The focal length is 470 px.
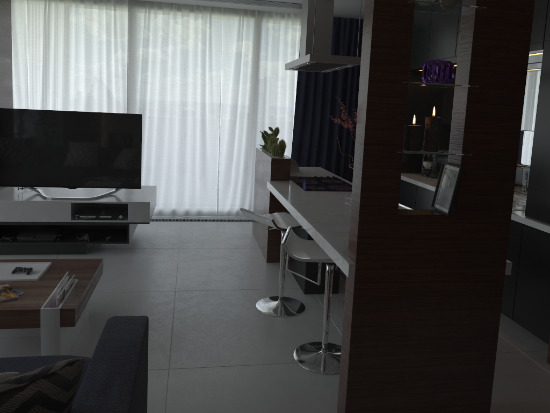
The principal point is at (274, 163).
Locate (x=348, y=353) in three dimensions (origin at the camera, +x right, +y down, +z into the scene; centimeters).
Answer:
(33, 84, 211)

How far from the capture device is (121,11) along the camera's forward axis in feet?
18.1

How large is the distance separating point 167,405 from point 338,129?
14.1 ft

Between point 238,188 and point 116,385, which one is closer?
point 116,385

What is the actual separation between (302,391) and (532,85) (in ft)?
9.89

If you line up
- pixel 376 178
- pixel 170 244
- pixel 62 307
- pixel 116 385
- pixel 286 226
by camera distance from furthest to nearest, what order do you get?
pixel 170 244 > pixel 286 226 > pixel 62 307 > pixel 376 178 > pixel 116 385

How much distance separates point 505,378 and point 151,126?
14.6 ft

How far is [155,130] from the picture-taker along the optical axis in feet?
18.9

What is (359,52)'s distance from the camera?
604 cm

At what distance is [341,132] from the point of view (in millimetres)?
6125

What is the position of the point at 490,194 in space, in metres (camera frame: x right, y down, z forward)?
(0.96, 0.14, 2.12)

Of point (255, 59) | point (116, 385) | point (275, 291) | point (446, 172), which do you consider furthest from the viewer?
point (255, 59)

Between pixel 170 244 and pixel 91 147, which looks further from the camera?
pixel 170 244

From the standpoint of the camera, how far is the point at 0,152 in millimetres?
4230

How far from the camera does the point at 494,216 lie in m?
2.14

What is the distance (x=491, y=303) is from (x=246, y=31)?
4453 mm

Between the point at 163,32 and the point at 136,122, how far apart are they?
1.65 meters

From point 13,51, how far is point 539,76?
533cm

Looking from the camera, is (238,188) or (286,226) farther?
(238,188)

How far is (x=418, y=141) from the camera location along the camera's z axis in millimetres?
2052

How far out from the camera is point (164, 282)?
376cm

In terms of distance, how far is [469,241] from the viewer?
213 centimetres

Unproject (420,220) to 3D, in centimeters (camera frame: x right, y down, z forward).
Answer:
(64, 25, 208)
